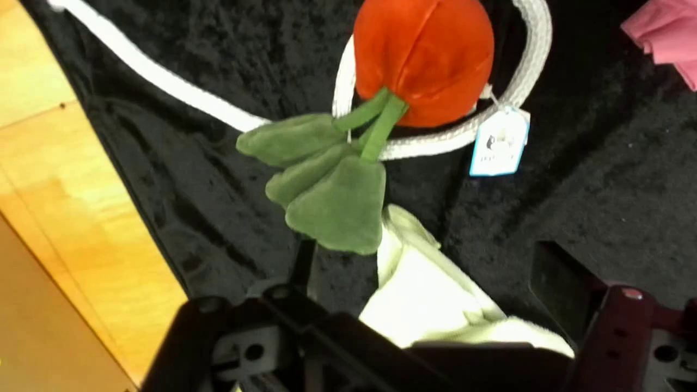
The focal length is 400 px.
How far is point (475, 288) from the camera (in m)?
0.31
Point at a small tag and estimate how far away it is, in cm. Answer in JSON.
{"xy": [500, 142], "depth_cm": 26.9}
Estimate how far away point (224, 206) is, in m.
0.34
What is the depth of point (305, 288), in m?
0.12
